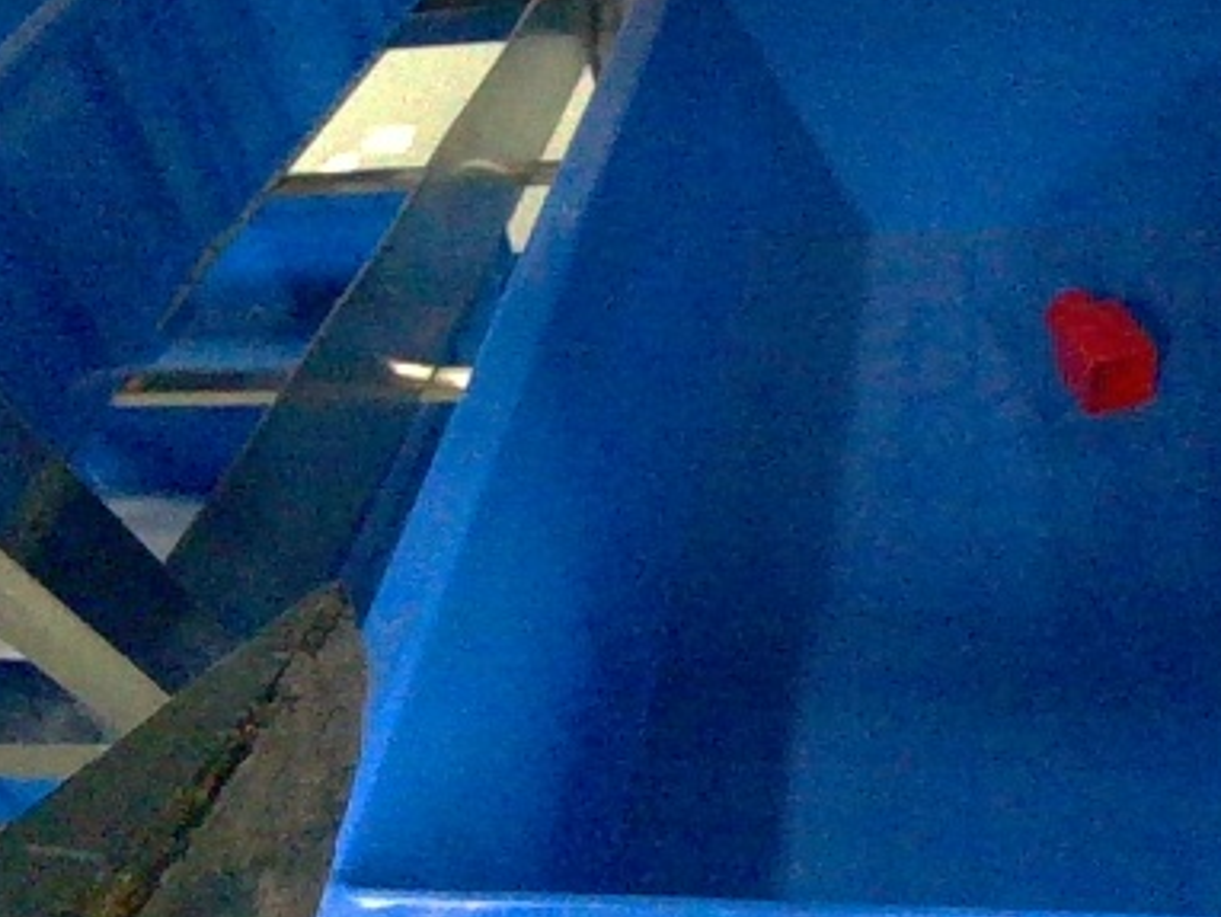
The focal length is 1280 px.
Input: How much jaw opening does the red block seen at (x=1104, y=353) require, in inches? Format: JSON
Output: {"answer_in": 1.8}
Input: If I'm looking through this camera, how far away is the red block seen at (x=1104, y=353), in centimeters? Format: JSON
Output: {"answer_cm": 57.1}
